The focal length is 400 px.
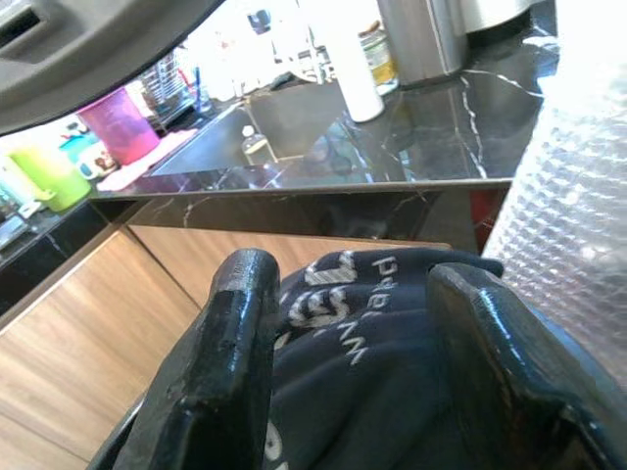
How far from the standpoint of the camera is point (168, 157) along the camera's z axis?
98.4cm

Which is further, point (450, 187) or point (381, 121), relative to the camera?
point (381, 121)

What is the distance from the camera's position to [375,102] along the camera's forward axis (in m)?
0.639

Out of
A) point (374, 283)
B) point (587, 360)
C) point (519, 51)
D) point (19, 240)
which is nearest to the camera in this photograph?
point (587, 360)

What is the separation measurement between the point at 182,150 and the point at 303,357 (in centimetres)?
95.4

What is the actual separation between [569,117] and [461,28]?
53.2cm

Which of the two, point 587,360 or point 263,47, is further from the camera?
point 263,47

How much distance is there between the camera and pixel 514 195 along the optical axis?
0.241 meters

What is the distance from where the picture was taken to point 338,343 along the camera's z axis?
12.3 centimetres

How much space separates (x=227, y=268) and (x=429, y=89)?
2.063 ft

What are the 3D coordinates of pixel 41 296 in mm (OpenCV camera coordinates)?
(-634, 143, 906)

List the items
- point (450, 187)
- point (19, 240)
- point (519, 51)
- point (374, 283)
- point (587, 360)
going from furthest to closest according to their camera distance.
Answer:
point (19, 240) → point (519, 51) → point (450, 187) → point (374, 283) → point (587, 360)

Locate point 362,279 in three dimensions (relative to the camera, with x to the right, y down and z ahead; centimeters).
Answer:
(1.7, 1.8, 15.3)

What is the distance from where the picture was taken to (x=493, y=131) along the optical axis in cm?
46.1

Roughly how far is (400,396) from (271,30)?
3.442 feet

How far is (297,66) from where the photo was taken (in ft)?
3.263

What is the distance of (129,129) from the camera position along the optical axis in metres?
1.051

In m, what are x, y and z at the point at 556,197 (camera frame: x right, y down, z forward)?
(0.113, -0.017, 0.191)

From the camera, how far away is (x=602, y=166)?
0.553ft

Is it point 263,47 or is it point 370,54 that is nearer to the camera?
point 370,54

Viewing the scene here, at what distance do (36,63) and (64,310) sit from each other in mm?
978

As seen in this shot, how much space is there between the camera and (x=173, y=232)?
922mm

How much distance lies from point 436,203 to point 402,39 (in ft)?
1.065
